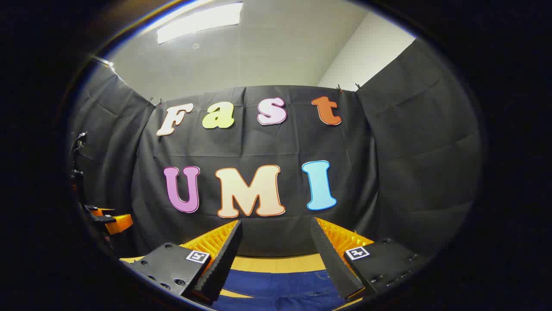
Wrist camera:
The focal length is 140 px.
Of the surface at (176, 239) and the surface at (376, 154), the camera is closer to the surface at (176, 239).
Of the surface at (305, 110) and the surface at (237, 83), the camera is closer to the surface at (305, 110).
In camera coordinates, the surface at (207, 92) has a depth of 29.7 in.
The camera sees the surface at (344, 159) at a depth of 27.7 in.
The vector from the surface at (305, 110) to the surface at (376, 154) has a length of 21.7 in.
